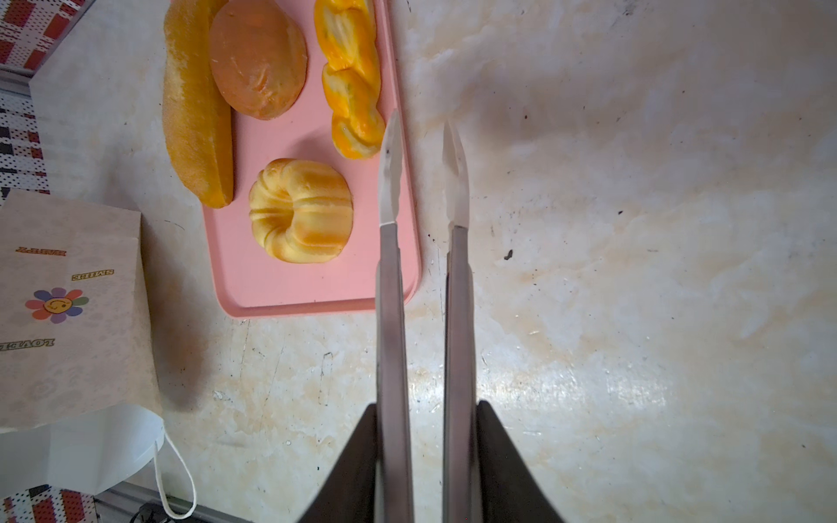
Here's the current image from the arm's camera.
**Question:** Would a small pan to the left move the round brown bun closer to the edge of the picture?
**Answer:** no

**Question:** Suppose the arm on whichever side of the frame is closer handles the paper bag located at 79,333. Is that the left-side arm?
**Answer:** yes

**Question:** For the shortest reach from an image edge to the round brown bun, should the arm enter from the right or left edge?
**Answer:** left

